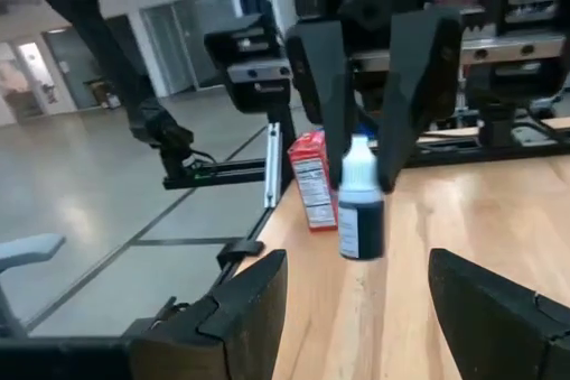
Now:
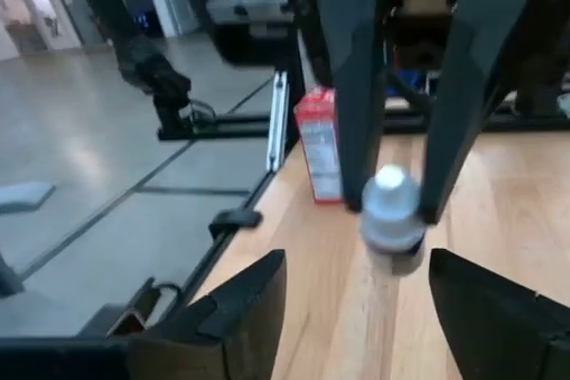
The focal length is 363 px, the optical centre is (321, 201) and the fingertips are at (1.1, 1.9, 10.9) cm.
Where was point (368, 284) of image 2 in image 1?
[360, 291]
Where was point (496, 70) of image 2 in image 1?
[416, 99]
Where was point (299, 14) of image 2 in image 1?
[297, 72]
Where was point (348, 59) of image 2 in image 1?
[331, 99]
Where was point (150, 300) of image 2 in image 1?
[171, 314]
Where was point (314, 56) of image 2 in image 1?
[306, 102]
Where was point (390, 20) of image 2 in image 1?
[356, 75]
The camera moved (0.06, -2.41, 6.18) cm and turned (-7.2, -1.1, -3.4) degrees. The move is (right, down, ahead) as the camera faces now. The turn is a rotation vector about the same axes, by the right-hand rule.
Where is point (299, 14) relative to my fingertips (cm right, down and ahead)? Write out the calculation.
In image 1: (297, 72)
Lens distortion: too large to triangulate
Estimated depth ≈ 12.8 cm
Right of the camera = (x − centre x) × depth ÷ focal length = (299 − 321) × 12.8 ÷ 363 = -0.8 cm
Down from the camera = (y − centre y) × depth ÷ focal length = (14 − 201) × 12.8 ÷ 363 = -6.6 cm
Offset = (right, down, depth) − fingertips = (-0.8, -6.6, 12.8) − (1.1, 1.9, 10.9) = (-1.9, -8.5, 1.9) cm
Would closing now pinch that exact spot? no
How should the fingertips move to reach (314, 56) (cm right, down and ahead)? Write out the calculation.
In image 1: (306, 102)
Lens distortion: small
With the camera's turn undone = (306, 102) rotated by (7.2, 1.1, 3.4) degrees = (320, 51)
Parallax in x = 320 − 314 = 6 px, too small to triangulate
Estimated depth ≈ 13.7 cm
Right of the camera = (x − centre x) × depth ÷ focal length = (314 − 321) × 13.7 ÷ 363 = -0.3 cm
Down from the camera = (y − centre y) × depth ÷ focal length = (56 − 201) × 13.7 ÷ 363 = -5.5 cm
Offset = (right, down, depth) − fingertips = (-0.3, -5.5, 13.7) − (1.1, 1.9, 10.9) = (-1.4, -7.4, 2.8) cm
Would closing now pinch that exact spot? no
